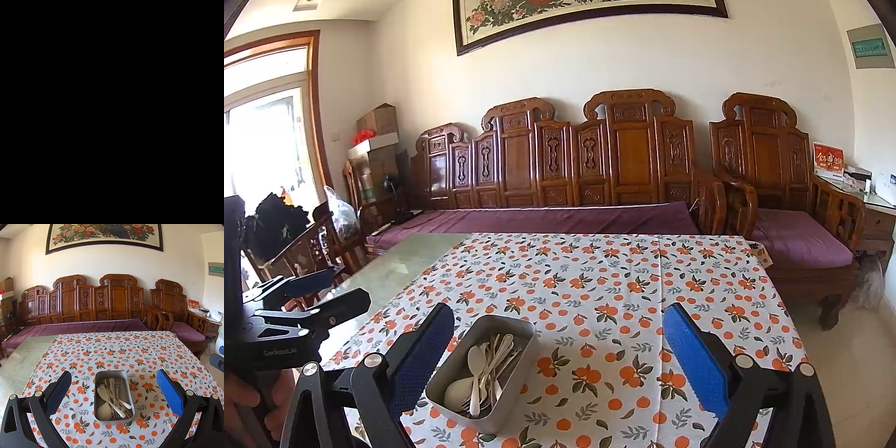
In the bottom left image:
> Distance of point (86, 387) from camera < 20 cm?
no
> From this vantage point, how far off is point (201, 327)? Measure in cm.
109 cm from the camera.
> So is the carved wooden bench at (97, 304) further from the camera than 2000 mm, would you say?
no
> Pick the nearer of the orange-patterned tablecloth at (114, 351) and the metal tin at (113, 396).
The metal tin is closer.
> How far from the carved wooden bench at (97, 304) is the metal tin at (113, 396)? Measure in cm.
I'd say 125 cm.
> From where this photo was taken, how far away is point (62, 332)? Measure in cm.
It's about 112 cm away.
